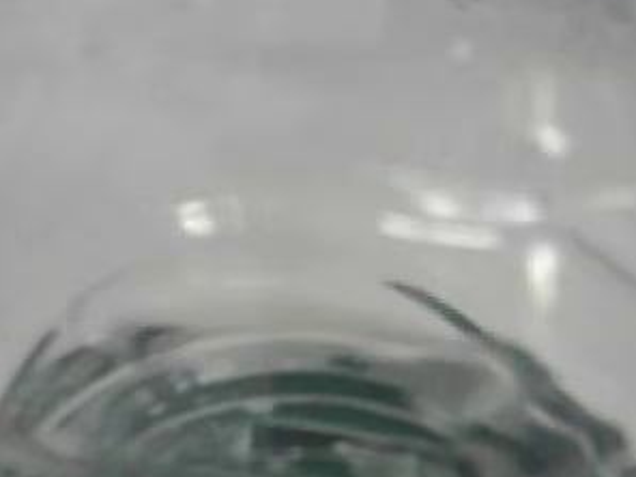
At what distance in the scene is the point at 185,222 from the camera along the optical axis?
34.0 centimetres

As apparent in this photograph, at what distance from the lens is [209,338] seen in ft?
0.913

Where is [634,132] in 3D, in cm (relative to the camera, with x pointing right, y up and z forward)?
(13.2, 4.4, 45.0)

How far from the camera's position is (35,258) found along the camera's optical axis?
0.308 metres

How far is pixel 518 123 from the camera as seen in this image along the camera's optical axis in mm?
447

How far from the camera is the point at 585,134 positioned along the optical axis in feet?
1.453

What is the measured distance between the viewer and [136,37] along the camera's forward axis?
47.6 centimetres

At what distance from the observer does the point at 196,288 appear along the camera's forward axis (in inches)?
11.97

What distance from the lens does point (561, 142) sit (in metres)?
0.434

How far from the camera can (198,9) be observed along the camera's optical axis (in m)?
0.511
